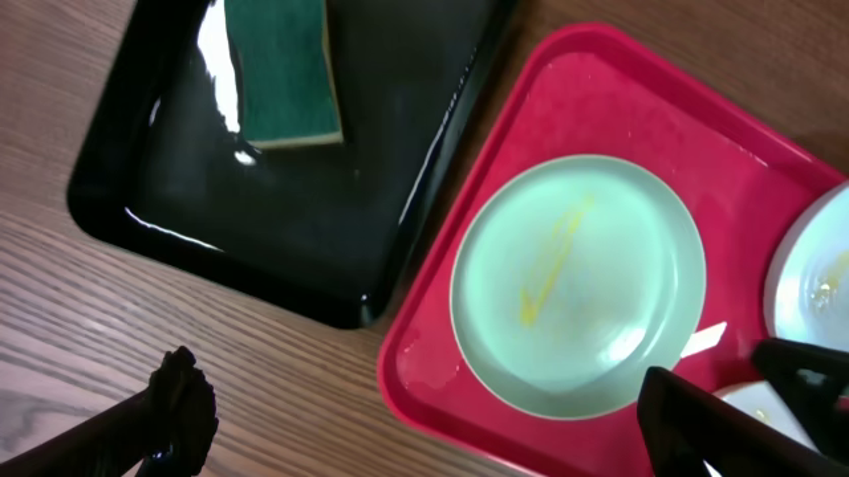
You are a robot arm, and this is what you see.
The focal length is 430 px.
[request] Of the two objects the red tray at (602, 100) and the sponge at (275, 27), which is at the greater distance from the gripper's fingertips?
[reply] red tray
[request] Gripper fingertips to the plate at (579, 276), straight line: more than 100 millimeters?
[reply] yep
